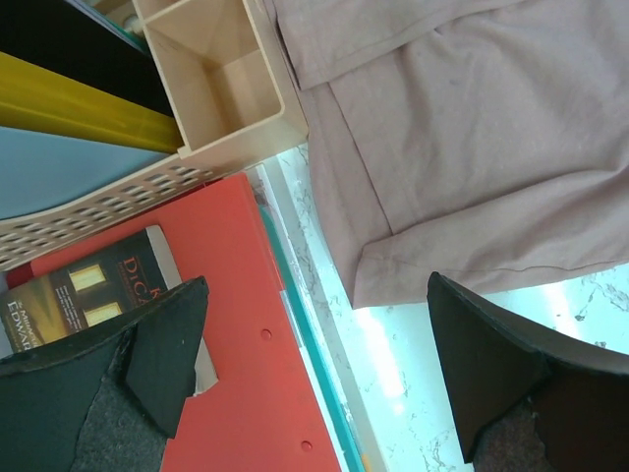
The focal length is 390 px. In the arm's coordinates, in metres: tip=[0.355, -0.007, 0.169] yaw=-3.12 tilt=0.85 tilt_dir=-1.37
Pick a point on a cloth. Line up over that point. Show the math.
Cloth: pixel (468, 120)
Spot straight below the gripper: (358, 251)
Offset right in the image ≈ 0.079 m
Offset up in the image ≈ 0.096 m
Image right, in the arm's axes = (cos(yaw), sin(yaw)) = (cos(-3.12), sin(-3.12)) = (-1.000, -0.022)
Image up, in the arm's axes = (-sin(yaw), cos(yaw)) = (0.022, -1.000)
Move = offset right × image right + offset up × image up = 0.079 × (-1.000, -0.022) + 0.096 × (0.022, -1.000) = (-0.077, -0.098) m
Target = tip + move = (0.355, -0.007) + (-0.077, -0.098) = (0.278, -0.105) m
Length of the move = √((-0.077)² + (-0.098)²) = 0.125 m
Already lined up (within 0.02 m)? 0.125 ≥ 0.02, so no
